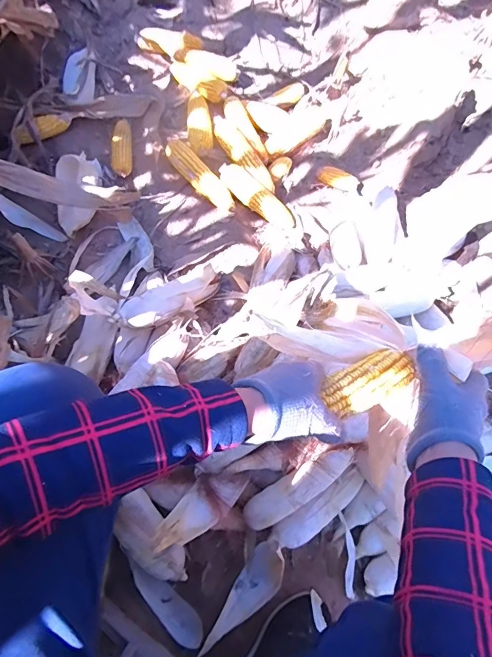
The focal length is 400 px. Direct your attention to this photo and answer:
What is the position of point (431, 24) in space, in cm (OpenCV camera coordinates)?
(46.8, -76.6, 100.1)

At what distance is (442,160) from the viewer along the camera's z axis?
997 millimetres

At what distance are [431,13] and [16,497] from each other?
4.415 feet

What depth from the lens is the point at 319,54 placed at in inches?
42.26

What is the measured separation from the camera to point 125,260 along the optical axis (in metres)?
0.802

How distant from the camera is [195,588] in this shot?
2.072 feet

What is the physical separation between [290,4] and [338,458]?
1241 mm

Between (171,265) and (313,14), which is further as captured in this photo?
(313,14)

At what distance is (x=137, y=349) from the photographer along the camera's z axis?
2.267 ft

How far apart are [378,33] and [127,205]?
31.33 inches

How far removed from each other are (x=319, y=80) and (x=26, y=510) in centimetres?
116.4

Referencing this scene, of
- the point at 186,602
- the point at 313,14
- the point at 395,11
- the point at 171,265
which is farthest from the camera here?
the point at 313,14

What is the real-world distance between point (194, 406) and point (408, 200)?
0.829 m

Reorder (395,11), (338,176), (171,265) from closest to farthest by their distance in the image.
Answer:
(171,265), (338,176), (395,11)

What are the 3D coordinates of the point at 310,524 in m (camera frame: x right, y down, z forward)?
(0.103, 0.311, 0.631)

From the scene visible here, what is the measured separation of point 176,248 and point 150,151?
0.810 ft

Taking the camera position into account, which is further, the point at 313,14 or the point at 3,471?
the point at 313,14

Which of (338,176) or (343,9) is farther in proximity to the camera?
(343,9)

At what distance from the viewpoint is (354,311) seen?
1.855 ft

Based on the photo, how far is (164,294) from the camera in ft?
2.293

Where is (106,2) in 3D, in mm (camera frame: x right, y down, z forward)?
(-376, -878, 1069)

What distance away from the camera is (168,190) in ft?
2.830

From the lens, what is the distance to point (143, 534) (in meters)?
0.590
